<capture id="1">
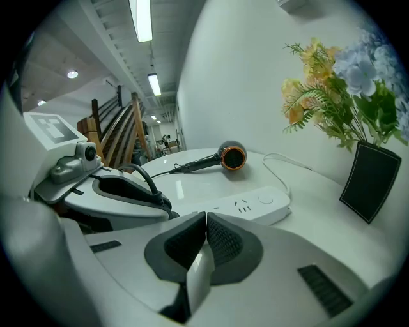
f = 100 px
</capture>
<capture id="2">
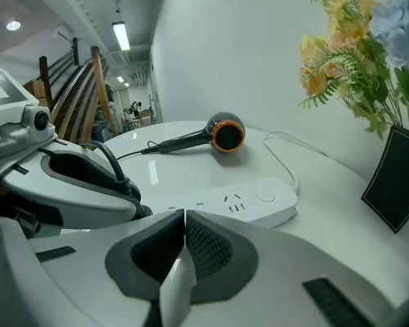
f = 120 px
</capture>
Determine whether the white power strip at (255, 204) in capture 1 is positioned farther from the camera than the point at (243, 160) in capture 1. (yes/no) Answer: no
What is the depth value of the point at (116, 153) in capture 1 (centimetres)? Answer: Around 162.7 centimeters.
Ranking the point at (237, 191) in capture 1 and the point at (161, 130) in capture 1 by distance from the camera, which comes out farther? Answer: The point at (161, 130) in capture 1 is deeper.
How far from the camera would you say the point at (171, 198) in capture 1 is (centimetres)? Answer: Depth: 22.5 centimeters.
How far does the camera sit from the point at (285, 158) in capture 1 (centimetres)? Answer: 30.7 centimeters from the camera.
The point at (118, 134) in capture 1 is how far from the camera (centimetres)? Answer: I'd say 156.5 centimeters.
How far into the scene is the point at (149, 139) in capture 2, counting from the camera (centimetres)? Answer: Around 45.8 centimeters.
